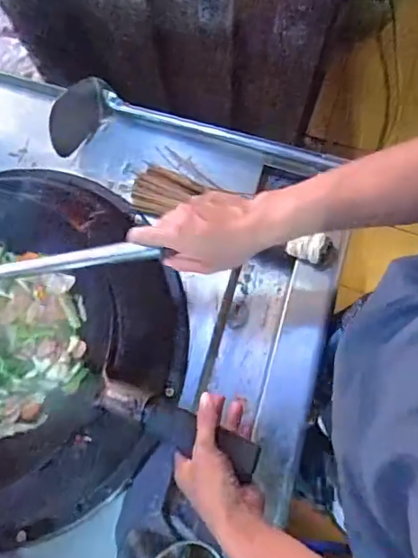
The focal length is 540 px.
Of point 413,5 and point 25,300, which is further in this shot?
point 413,5

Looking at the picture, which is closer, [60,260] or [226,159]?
[60,260]

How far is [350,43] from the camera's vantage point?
1528 mm

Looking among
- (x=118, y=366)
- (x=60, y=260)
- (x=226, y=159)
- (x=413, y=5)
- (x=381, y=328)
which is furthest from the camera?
(x=413, y=5)

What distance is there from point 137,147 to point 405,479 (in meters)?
0.597

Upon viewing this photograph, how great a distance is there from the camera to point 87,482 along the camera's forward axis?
28.61 inches

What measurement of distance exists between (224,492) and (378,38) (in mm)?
1435

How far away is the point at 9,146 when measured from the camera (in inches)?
33.36

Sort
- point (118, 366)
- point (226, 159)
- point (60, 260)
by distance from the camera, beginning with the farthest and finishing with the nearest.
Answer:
point (226, 159)
point (118, 366)
point (60, 260)

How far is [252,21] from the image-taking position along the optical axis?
34.26 inches

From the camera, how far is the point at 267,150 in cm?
76.1

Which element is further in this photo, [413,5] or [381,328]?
[413,5]

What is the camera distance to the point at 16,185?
2.463 ft

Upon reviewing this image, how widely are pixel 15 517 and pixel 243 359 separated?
13.52 inches

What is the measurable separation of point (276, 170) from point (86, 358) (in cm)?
38.8

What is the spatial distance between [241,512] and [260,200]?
0.289 m

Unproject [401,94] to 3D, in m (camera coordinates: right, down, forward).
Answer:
(0.614, -0.600, 1.630)

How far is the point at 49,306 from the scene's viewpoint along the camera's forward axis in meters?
0.744

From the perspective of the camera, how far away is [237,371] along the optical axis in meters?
0.807

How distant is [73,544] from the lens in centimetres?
73.9

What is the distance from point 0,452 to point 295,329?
44.0 centimetres

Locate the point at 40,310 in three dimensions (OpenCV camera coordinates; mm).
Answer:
(-227, 33, 744)

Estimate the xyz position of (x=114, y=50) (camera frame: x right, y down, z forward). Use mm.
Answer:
(-199, -486, 1057)
